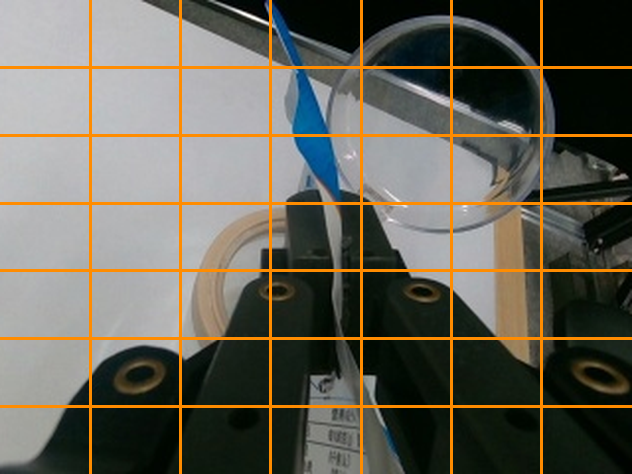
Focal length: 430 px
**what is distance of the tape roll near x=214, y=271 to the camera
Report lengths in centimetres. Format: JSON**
{"result_cm": 15.9}

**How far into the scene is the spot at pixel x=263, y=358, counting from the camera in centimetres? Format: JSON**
{"result_cm": 6.2}

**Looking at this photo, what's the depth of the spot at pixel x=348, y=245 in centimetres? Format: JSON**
{"result_cm": 10.0}

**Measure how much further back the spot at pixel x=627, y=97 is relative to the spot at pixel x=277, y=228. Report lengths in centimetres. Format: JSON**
{"result_cm": 113.3}

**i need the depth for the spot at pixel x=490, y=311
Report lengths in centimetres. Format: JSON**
{"result_cm": 32.5}

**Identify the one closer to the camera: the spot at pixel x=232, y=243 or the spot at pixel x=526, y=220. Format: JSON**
{"result": "spot at pixel x=232, y=243"}

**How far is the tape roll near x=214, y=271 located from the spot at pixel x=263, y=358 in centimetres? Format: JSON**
{"result_cm": 10.2}

